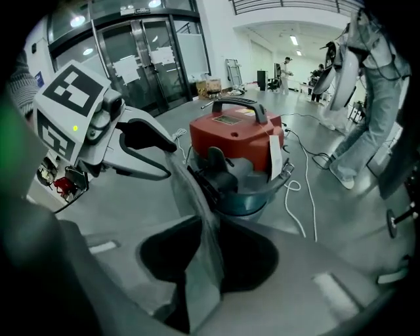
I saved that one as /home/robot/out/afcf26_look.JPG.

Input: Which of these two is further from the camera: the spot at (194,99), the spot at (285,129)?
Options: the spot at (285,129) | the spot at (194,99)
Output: the spot at (194,99)
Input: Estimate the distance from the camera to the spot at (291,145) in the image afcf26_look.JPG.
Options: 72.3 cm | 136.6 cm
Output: 72.3 cm
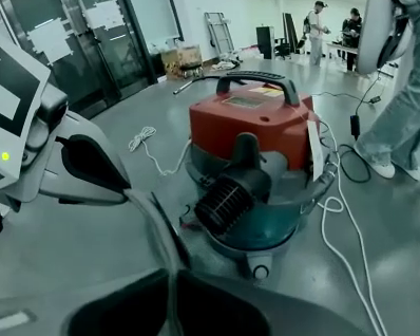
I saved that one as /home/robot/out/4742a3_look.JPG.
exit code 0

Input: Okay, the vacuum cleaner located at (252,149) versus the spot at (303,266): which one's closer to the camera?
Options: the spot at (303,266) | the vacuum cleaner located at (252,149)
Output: the vacuum cleaner located at (252,149)
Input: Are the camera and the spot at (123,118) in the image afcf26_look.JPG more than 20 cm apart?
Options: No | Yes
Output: No
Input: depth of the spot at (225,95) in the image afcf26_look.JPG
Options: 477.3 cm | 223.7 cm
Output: 223.7 cm
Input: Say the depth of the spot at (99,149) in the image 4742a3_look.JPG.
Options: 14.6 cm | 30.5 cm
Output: 14.6 cm
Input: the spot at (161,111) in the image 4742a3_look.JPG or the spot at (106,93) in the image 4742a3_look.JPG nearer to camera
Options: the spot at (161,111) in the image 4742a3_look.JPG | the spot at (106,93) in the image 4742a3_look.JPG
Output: the spot at (161,111) in the image 4742a3_look.JPG
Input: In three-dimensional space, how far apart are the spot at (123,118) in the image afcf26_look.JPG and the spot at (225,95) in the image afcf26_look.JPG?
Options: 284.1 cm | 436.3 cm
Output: 284.1 cm
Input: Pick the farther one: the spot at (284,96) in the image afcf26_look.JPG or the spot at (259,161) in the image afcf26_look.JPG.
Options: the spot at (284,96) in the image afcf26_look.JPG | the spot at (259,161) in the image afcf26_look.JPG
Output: the spot at (284,96) in the image afcf26_look.JPG
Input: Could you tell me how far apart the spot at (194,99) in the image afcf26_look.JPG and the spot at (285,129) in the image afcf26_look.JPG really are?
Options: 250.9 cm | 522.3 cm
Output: 250.9 cm
